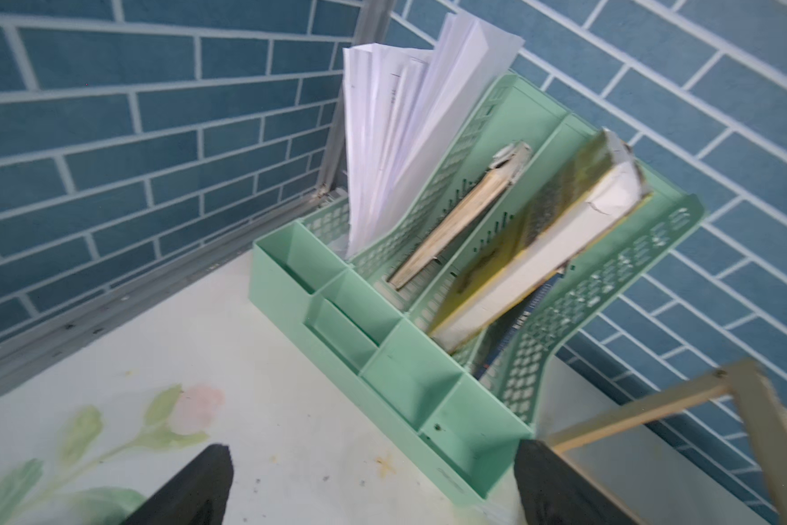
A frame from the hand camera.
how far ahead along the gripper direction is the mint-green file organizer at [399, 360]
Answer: ~20.8 centimeters
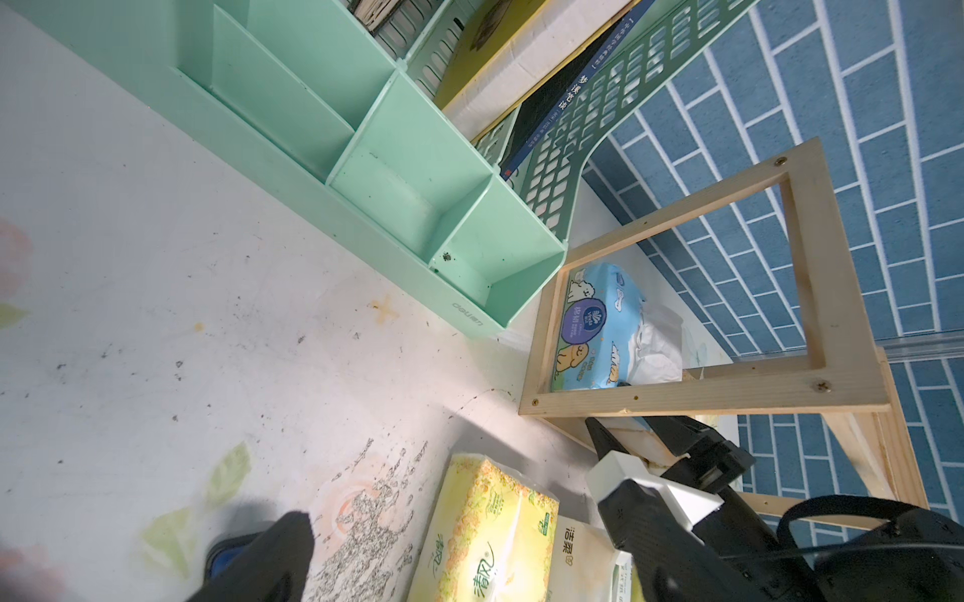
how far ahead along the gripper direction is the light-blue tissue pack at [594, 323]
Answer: ~22.3 centimeters
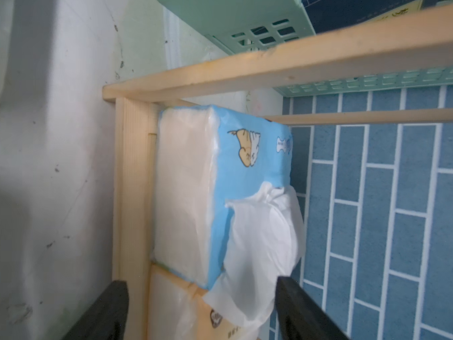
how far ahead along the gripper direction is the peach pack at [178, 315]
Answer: ~2.1 centimeters
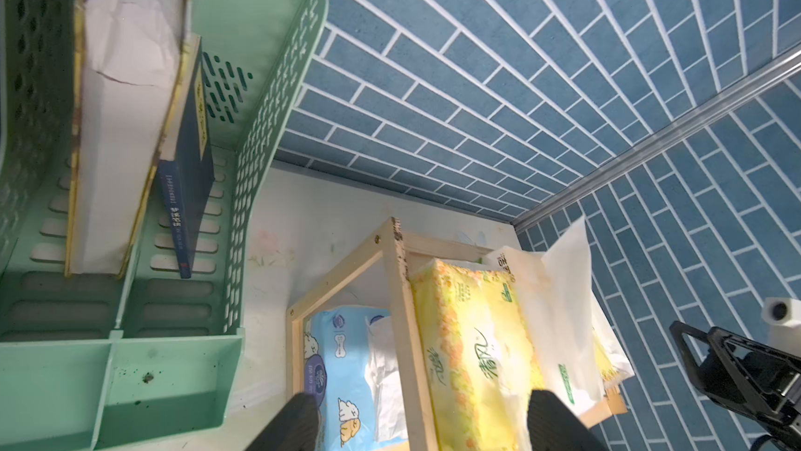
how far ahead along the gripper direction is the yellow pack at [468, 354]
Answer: ~8.0 centimeters
